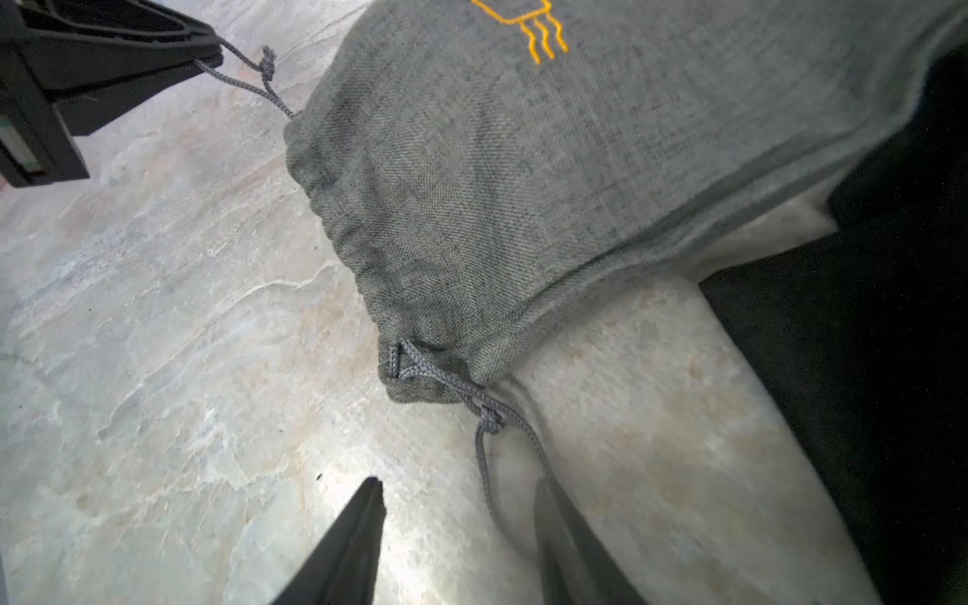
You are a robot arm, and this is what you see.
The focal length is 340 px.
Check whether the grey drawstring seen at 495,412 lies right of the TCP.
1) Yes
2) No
1
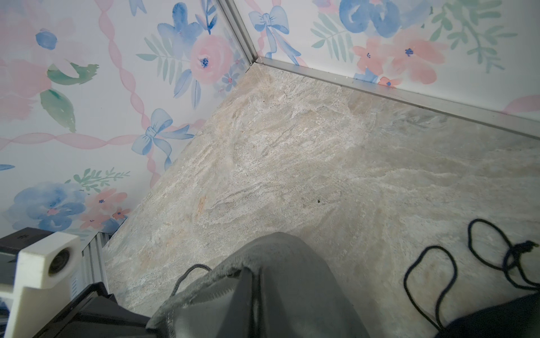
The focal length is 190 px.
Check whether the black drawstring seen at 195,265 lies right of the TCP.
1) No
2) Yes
1
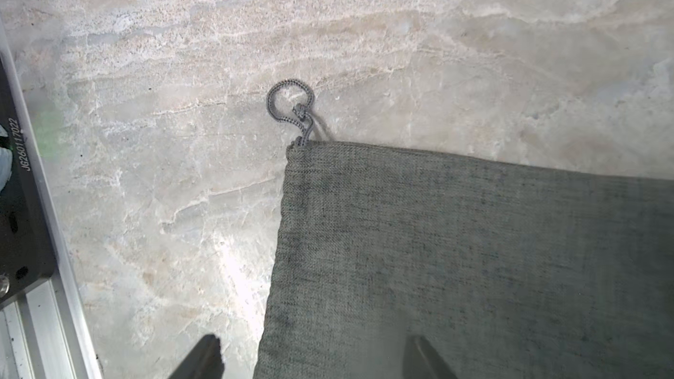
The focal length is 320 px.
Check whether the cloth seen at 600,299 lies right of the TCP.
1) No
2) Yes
2
